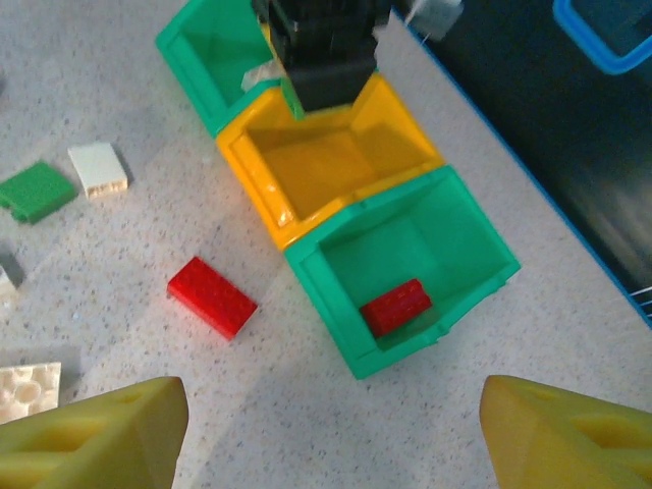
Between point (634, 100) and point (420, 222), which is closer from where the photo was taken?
point (420, 222)

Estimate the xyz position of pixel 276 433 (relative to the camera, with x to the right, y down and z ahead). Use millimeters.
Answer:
(-38, 139, 298)

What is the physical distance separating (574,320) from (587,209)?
0.187 metres

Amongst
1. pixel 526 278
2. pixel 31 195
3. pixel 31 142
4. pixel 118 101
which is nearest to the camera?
pixel 31 195

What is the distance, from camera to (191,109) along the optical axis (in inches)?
15.49

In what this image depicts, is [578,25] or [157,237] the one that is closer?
[157,237]

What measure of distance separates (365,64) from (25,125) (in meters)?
0.279

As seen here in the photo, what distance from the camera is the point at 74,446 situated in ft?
0.236

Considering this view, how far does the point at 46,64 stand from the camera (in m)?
0.352

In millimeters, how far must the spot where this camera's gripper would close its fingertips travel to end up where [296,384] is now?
240

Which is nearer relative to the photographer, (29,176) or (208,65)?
(29,176)

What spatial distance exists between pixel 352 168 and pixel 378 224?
0.077 m

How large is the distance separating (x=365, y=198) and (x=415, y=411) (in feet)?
0.630

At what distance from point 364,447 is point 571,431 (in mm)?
287

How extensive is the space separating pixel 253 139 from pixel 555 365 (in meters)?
0.406

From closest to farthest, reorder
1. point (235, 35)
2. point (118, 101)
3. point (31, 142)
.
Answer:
1. point (31, 142)
2. point (118, 101)
3. point (235, 35)

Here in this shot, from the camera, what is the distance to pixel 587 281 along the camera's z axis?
0.531 metres

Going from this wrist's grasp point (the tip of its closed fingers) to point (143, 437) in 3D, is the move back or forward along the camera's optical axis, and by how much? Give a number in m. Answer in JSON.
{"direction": "back", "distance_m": 0.020}

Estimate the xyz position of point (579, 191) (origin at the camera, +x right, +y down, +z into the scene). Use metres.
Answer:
(0.366, -0.084, 0.574)

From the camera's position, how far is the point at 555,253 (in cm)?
53.0

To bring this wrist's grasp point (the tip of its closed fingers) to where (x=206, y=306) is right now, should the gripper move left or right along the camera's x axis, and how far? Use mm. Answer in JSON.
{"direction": "left", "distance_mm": 92}

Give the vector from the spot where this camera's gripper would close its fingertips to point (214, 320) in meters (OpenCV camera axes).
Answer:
(-0.085, 0.019, 0.204)

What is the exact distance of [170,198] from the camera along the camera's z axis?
0.345 meters

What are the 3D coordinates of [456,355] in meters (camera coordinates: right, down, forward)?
(0.128, 0.106, 0.394)

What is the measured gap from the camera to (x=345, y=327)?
0.315m

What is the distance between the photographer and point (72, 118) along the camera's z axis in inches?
13.39

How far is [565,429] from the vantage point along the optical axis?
65mm
